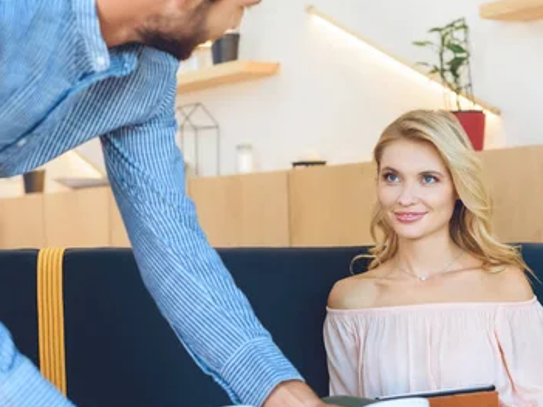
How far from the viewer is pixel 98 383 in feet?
6.94

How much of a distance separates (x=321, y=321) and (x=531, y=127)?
188cm

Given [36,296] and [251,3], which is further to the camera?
[36,296]

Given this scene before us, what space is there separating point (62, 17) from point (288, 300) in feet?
3.61

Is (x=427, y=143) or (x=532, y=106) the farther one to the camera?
(x=532, y=106)

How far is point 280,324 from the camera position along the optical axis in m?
2.12

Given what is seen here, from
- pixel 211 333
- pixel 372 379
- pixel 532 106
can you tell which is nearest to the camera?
pixel 211 333

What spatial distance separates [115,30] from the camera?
3.91 ft

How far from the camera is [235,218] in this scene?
4.46 metres

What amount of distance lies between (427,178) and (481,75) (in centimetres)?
187

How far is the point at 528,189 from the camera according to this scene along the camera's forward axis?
10.5ft

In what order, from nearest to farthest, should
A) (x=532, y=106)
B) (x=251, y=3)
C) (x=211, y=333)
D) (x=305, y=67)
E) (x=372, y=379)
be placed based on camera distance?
(x=251, y=3) < (x=211, y=333) < (x=372, y=379) < (x=532, y=106) < (x=305, y=67)

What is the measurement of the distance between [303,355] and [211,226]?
8.20ft

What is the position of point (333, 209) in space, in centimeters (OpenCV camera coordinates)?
(24, 2, 391)

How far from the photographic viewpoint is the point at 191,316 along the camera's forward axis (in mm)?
1473

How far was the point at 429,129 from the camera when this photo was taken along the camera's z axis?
2169 mm

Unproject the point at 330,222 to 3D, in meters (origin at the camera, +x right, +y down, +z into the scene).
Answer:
(0.23, 0.07, 3.93)

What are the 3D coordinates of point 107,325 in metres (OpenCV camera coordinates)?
(-0.35, 0.26, 2.12)

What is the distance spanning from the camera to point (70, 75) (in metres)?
1.23

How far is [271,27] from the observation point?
521cm

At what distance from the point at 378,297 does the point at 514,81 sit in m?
1.92

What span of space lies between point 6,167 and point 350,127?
337cm

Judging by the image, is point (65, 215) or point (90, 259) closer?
point (90, 259)
